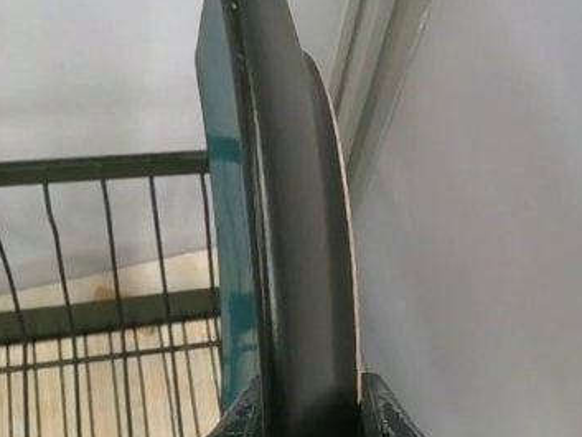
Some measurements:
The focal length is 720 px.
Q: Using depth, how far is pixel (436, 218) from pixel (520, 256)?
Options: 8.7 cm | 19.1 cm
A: 8.7 cm
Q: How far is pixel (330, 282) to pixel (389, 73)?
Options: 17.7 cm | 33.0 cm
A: 33.0 cm
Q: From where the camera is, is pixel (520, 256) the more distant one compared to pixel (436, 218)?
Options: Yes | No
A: No
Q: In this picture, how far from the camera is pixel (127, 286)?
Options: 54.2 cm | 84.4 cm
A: 54.2 cm
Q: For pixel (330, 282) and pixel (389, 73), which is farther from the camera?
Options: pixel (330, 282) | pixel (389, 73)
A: pixel (389, 73)
